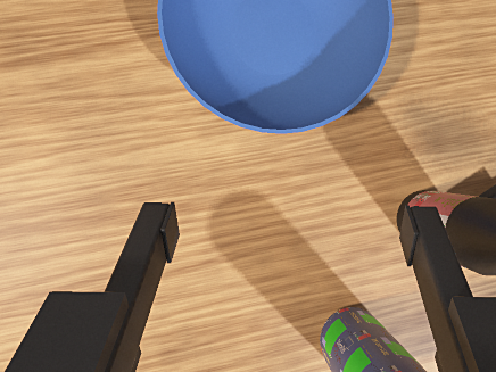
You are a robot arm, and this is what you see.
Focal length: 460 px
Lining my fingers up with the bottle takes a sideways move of 4.7 inches to the right.
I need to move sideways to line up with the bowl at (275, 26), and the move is 0.5 inches to the left.
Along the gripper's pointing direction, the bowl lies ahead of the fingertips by 9.8 inches.
